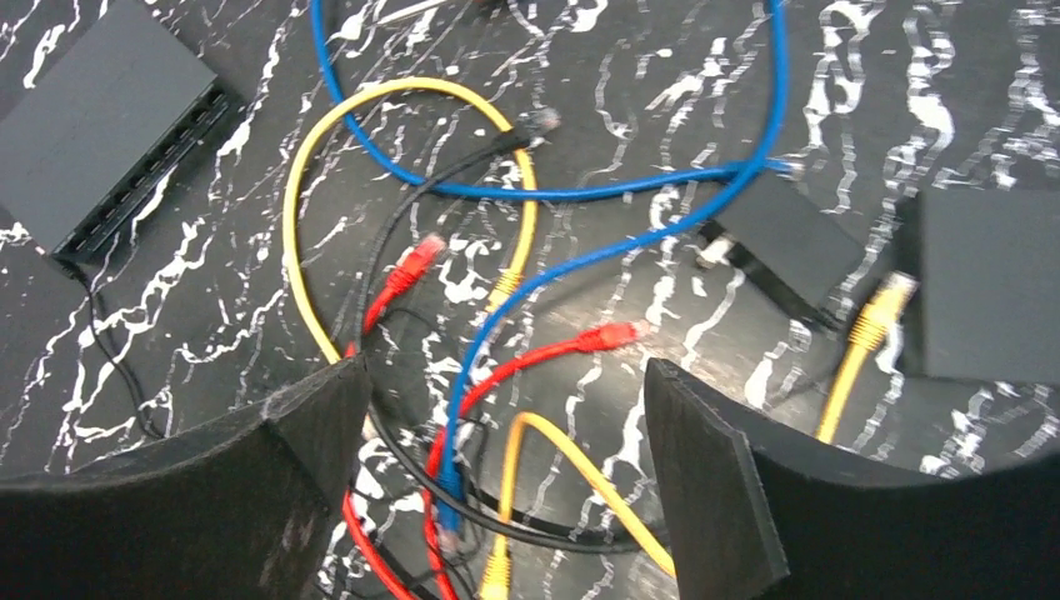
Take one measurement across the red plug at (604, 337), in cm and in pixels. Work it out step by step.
Actual span ≈ 4.4 cm
Opposite edges: (577, 347), (647, 324)
Apparent span = √((647 - 577)² + (347 - 324)²) = 74 px
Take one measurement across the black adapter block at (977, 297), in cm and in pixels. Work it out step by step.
Actual span ≈ 9.8 cm
Opposite edges: (977, 190), (977, 379)
Apparent span = 379 - 190 = 189 px
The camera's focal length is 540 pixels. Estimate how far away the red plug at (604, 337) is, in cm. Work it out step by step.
Distance = focal length · actual span / apparent span = 540 · 4.4 / 74 = 32.1 cm
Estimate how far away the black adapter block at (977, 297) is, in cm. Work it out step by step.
Distance = focal length · actual span / apparent span = 540 · 9.8 / 189 = 28.0 cm
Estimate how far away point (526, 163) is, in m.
0.331
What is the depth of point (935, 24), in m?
0.318
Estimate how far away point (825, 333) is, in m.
0.302
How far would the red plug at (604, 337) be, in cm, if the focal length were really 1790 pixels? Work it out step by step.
Distance = focal length · actual span / apparent span = 1790 · 4.4 / 74 = 106.4 cm
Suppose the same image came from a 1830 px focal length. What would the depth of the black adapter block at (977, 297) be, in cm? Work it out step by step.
Distance = focal length · actual span / apparent span = 1830 · 9.8 / 189 = 94.9 cm
